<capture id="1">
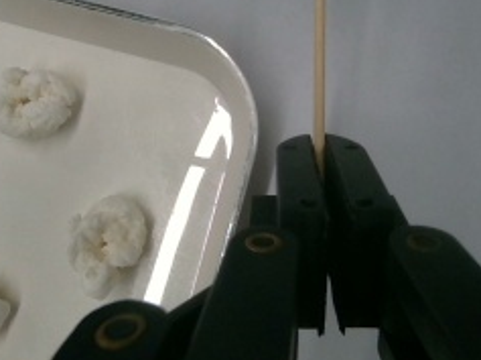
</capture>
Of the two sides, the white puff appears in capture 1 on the left.
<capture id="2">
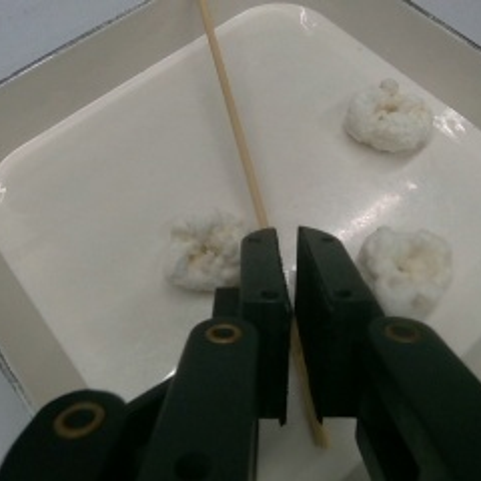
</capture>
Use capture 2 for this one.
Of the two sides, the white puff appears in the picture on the right.
